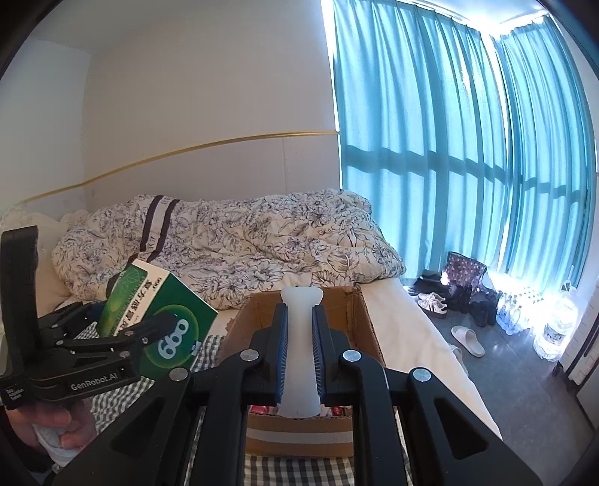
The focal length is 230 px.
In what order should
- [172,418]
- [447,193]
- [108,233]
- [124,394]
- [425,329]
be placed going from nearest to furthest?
[172,418] → [124,394] → [425,329] → [108,233] → [447,193]

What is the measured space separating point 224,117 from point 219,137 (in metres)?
0.133

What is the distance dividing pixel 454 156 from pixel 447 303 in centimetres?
108.9

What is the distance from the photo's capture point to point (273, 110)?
46.49 inches

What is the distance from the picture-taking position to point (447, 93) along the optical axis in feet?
3.727

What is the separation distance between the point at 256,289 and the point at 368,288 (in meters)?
0.340

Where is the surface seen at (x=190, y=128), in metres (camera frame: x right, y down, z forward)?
(-0.686, -0.777, 1.198)

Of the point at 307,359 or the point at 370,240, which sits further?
the point at 370,240

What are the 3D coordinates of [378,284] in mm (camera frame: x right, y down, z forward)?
(252, 107, 705)

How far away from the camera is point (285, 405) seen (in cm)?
9.9

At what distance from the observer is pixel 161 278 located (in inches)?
6.37

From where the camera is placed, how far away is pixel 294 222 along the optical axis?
86.1cm

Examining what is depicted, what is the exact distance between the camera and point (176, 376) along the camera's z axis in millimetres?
64

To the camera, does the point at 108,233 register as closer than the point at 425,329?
No

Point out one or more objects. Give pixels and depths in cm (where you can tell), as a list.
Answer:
- floral duvet (232, 239): 93.2 cm
- open cardboard box (359, 310)
- white plastic handle (301, 337): 11.3 cm

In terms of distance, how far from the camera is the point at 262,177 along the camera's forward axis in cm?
131.9

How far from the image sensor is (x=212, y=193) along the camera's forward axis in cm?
133.5

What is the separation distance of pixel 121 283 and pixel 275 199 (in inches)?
34.50
